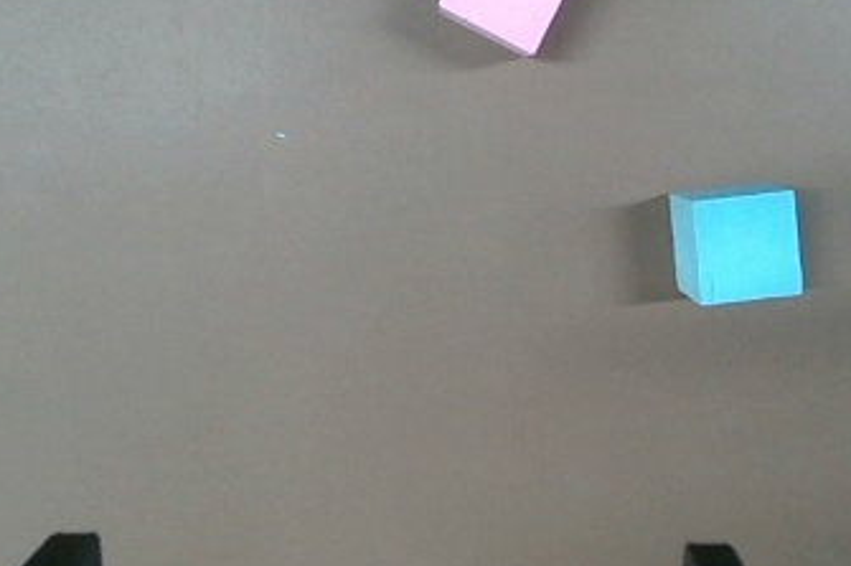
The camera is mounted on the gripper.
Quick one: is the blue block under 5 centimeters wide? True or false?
false
